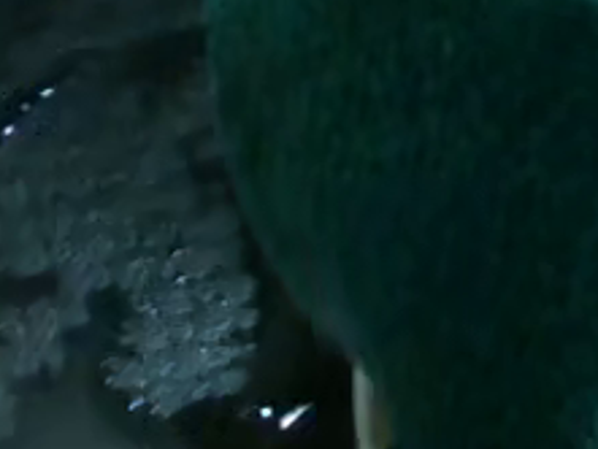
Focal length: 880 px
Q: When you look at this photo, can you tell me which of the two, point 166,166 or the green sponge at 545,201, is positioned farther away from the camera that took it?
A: Point 166,166 is further away.
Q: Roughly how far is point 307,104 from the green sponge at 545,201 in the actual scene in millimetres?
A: Straight line: 20 mm.
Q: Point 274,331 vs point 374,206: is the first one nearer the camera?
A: no
